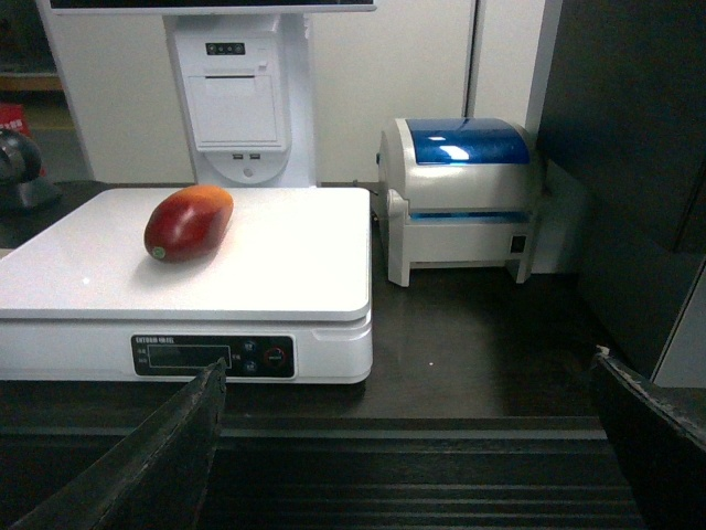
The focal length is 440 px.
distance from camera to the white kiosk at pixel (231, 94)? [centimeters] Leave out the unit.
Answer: 56.2
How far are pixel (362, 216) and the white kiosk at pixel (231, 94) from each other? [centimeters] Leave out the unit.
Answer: 24.1
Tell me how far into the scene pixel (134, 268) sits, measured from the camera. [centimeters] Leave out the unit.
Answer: 40.2
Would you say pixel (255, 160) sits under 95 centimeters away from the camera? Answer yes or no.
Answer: yes
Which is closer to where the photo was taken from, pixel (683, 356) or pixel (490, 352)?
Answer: pixel (683, 356)
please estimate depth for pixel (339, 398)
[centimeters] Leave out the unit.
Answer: 38.3
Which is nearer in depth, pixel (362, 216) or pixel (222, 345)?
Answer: pixel (222, 345)
